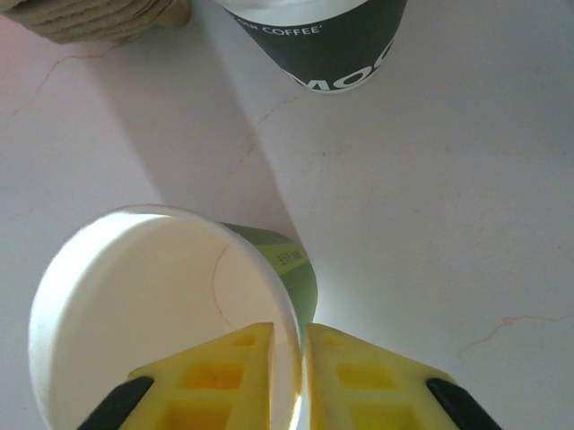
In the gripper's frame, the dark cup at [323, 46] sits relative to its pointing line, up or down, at 0.07 m up.
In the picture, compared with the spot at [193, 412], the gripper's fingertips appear higher.
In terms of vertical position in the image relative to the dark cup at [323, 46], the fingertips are further down.
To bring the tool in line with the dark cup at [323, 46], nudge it right.
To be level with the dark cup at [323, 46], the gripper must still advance 0.07 m.
